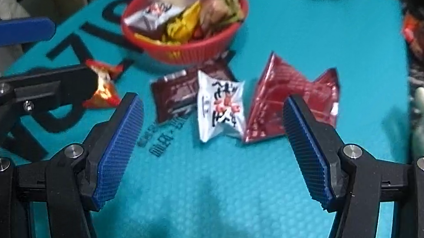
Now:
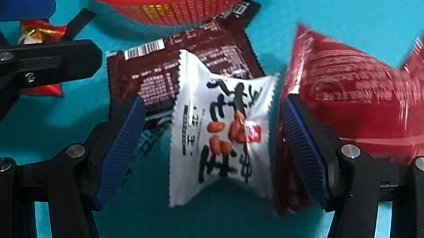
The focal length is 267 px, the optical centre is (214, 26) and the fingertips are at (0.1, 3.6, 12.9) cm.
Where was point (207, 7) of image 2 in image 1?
[205, 53]
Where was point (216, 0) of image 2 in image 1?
[209, 49]
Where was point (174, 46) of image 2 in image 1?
[191, 72]
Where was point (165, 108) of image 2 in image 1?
[190, 102]
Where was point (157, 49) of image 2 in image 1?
[182, 75]
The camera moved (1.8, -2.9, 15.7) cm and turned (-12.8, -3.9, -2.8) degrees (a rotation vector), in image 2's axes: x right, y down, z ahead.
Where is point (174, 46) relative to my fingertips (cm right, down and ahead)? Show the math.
Match in image 1: (191, 72)
Lens distortion: small
Without the rotation = (191, 72) rotated by (12.8, 3.9, 2.8) degrees = (209, 11)
Parallax in x = 209 − 174 = 35 px
Pixels from centre = 209 − 214 = -5 px
Depth = (focal length × move right − pixels from centre × move ahead) ÷ parallax = (267 × 1.8 − (-5) × 15.7) ÷ 35 = (480.6 − (-78.5)) ÷ 35 = 559.1 ÷ 35 = 16.0 cm
Right of the camera = (x − centre x) × depth ÷ focal length = (174 − 214) × 16.0 ÷ 267 = -2.4 cm
Down from the camera = (y − centre y) × depth ÷ focal length = (46 − 26) × 16.0 ÷ 267 = 1.2 cm
From the fingertips = (right, down, depth) − fingertips = (-2.4, 1.2, 16.0) − (0.1, 3.6, 12.9) = (-2.5, -2.4, 3.1) cm
Would the fingertips close on that exact spot? no
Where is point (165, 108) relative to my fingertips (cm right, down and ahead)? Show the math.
Match in image 1: (190, 102)
Lens distortion: small
Without the rotation = (190, 102) rotated by (12.8, 3.9, 2.8) degrees = (207, 39)
Parallax in y = 39 − 108 = -69 px
Pixels from centre = 39 − 26 = 13 px
Depth = (focal length × move down − pixels from centre × move ahead) ÷ parallax = (267 × (-2.9) − 13 × 15.7) ÷ (-69) = (-774.3 − 204.1) ÷ (-69) = -978.4 ÷ (-69) = 14.2 cm
Right of the camera ≈ -2.7 cm
Down from the camera ≈ 4.6 cm
From the fingertips = (right, down, depth) − fingertips = (-2.7, 4.6, 14.2) − (0.1, 3.6, 12.9) = (-2.8, 1.0, 1.3) cm
Would the fingertips close on that exact spot? maybe
